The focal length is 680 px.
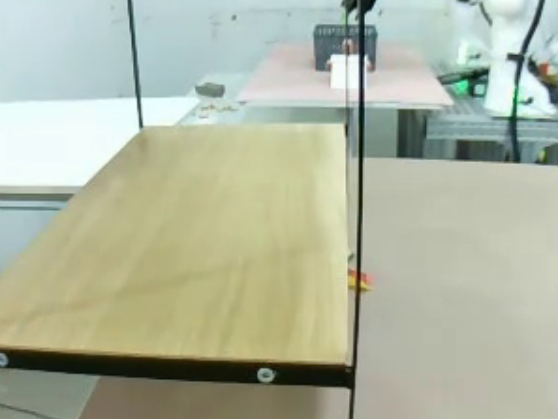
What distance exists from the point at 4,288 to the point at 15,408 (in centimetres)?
162.2

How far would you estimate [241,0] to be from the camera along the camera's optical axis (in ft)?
11.599

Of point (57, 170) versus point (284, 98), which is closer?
point (57, 170)

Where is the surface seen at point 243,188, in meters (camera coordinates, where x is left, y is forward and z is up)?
(0.025, 0.492, 0.015)

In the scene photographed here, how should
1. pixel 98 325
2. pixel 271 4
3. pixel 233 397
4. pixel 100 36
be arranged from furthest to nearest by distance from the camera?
1. pixel 271 4
2. pixel 100 36
3. pixel 233 397
4. pixel 98 325

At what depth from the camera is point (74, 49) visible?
2806 millimetres

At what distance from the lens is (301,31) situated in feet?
11.776

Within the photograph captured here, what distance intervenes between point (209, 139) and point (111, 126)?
77.3 cm

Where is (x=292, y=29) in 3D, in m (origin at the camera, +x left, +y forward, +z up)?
(-0.086, 3.586, 0.970)

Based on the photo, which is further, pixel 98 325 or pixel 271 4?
pixel 271 4

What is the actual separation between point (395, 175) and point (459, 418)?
0.545 meters

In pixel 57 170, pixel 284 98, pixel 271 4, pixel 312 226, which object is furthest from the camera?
pixel 271 4

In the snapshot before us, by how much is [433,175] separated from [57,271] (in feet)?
2.403

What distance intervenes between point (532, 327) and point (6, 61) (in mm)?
2083

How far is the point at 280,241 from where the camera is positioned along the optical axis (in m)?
0.407

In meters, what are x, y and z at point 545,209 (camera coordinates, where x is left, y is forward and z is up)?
(-0.367, 0.888, 0.005)

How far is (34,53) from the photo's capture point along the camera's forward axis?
2426 millimetres

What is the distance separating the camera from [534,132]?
1844 mm

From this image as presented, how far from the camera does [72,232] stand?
42.5 cm

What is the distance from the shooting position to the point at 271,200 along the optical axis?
469 mm

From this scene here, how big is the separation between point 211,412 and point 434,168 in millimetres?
648

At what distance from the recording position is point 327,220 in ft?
1.426

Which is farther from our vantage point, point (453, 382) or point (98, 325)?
point (453, 382)
